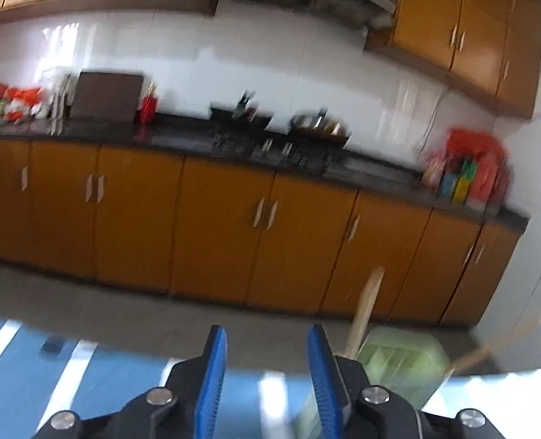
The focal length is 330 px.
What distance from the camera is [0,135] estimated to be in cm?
110.9

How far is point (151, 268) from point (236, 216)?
1.523 feet

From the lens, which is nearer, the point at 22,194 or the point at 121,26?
the point at 22,194

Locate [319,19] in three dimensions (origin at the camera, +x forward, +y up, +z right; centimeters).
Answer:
(162.2, 116.3, 27.7)

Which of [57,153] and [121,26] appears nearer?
[57,153]

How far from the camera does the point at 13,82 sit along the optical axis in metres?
1.502

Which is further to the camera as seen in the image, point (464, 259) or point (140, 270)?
point (464, 259)

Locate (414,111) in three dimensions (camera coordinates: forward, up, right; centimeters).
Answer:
(183.4, 69.5, 89.2)

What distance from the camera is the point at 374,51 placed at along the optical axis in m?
1.613

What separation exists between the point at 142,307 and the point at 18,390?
47.56 inches

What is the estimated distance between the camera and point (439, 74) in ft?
5.106

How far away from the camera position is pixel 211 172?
4.255ft

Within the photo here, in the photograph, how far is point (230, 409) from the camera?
0.341 meters

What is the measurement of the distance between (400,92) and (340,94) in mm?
393

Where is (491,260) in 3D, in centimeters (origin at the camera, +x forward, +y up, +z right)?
(157.6, -20.1, 128.9)

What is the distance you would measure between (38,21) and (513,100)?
297.3cm

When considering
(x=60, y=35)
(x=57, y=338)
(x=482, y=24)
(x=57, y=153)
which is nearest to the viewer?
(x=57, y=338)

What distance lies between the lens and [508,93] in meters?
1.467

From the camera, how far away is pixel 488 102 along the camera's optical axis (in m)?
1.655

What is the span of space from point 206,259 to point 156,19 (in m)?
1.392

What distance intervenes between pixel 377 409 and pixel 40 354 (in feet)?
1.430

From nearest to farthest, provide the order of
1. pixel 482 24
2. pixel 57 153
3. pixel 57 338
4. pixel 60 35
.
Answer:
pixel 57 338 → pixel 57 153 → pixel 482 24 → pixel 60 35

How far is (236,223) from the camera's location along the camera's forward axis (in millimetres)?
1384
